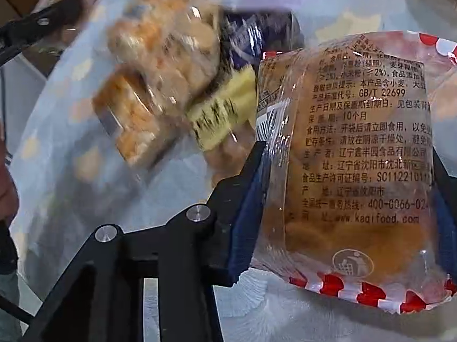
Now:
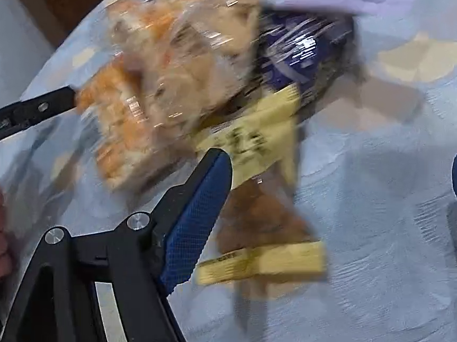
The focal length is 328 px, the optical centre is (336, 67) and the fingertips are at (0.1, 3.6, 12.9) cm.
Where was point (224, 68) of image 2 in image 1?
[201, 61]
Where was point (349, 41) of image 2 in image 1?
[288, 28]
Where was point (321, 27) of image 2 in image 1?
[266, 21]
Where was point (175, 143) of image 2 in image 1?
[174, 121]
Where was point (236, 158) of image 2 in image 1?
[217, 123]
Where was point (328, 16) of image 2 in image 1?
[270, 12]
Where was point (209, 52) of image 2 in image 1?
[189, 52]
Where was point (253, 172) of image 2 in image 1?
[228, 129]
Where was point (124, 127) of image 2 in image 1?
[134, 117]
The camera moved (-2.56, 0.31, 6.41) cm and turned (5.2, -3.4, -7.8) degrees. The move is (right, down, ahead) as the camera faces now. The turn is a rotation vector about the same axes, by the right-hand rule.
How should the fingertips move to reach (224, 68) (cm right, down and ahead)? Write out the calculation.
In image 1: (201, 61)
Lens distortion: small
Without the rotation = (201, 61) rotated by (-5.2, 3.4, 7.8) degrees = (223, 74)
Shift in y = 74 − 68 = 6 px, too small to triangulate
Estimated depth ≈ 15.1 cm
Right of the camera ≈ -5.4 cm
Down from the camera ≈ 0.1 cm
From the fingertips = (right, down, depth) − fingertips = (-5.4, 0.1, 15.1) − (0.1, 3.6, 12.9) = (-5.5, -3.5, 2.2) cm
Would closing now pinch that exact spot? no
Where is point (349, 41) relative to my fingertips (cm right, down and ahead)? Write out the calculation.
In image 1: (288, 28)
Lens distortion: small
Without the rotation = (288, 28) rotated by (-5.2, 3.4, 7.8) degrees = (312, 53)
Shift in x = 312 − 349 = -37 px
Pixels from centre = 312 − 336 = -24 px
Depth = (focal length × move right − pixels from centre × move ahead) ÷ shift = (328 × (-2.56) − (-24) × 6.41) ÷ (-37) = (-839.68 − (-153.84)) ÷ (-37) = -685.84 ÷ (-37) = 18.5 cm
Right of the camera = (x − centre x) × depth ÷ focal length = (349 − 336) × 18.5 ÷ 328 = 0.7 cm
Down from the camera = (y − centre y) × depth ÷ focal length = (41 − 67) × 18.5 ÷ 328 = -1.5 cm
From the fingertips = (right, down, depth) − fingertips = (0.7, -1.5, 18.5) − (0.1, 3.6, 12.9) = (0.6, -5.1, 5.6) cm
Would closing now pinch that exact spot? no
